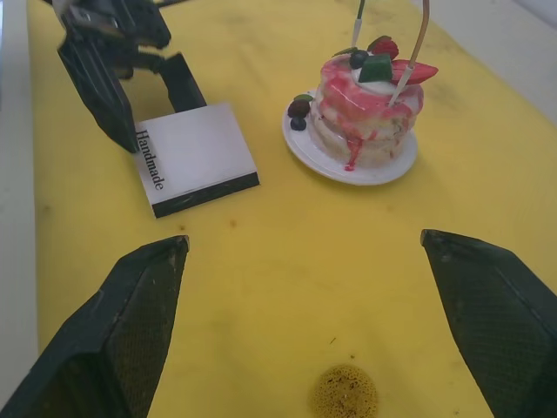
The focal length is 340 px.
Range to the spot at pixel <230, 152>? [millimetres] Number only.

283

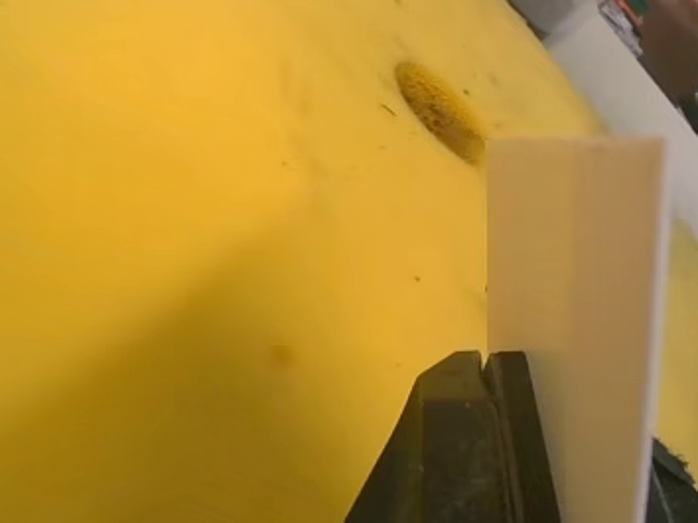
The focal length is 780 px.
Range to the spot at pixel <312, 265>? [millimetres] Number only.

164

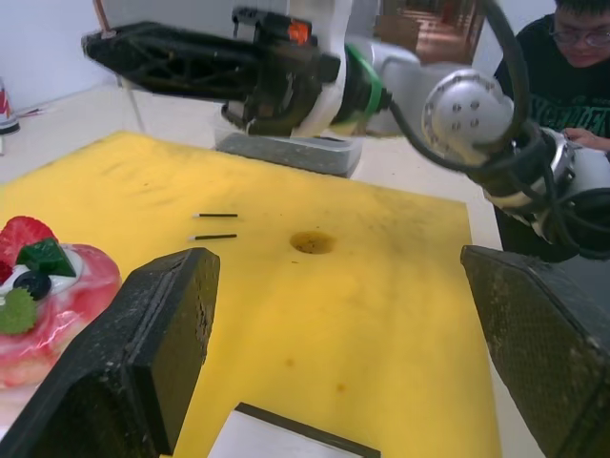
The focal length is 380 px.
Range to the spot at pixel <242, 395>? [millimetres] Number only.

219

